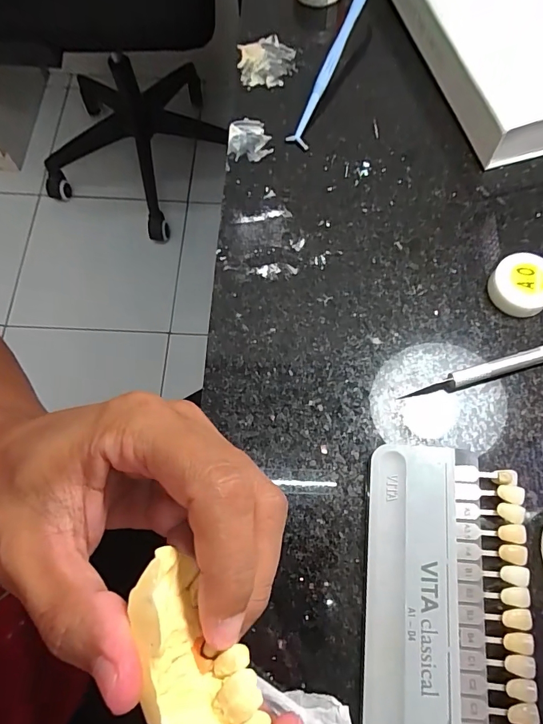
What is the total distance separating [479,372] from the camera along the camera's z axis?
0.655 ft

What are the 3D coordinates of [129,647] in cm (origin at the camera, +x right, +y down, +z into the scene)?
(-3.6, 7.3, 10.1)

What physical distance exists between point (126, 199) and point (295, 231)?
3.923ft

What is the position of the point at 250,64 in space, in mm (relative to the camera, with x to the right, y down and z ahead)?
(-10, -178, 299)

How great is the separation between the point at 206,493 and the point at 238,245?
0.544 ft

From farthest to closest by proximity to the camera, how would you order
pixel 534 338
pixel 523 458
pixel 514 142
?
1. pixel 514 142
2. pixel 534 338
3. pixel 523 458

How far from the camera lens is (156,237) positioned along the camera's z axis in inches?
47.97

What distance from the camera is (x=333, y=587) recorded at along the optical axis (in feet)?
0.55

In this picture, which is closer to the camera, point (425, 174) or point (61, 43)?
point (425, 174)

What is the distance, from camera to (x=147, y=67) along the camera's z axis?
139.8 centimetres

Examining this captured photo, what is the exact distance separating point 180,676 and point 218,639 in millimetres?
13

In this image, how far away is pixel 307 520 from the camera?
0.18 m

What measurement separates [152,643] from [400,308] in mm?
185

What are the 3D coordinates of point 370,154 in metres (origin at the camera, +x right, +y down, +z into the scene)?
(0.060, -0.117, 0.267)

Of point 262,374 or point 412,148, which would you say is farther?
point 412,148

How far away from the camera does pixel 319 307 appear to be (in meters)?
0.23

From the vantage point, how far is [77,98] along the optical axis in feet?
4.98

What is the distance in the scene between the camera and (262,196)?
25.9 cm

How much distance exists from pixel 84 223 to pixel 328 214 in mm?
1274

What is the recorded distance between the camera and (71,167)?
130.3cm

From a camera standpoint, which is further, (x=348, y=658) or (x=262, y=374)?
(x=262, y=374)

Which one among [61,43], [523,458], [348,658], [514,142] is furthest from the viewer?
[61,43]

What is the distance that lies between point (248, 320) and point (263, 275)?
27 millimetres
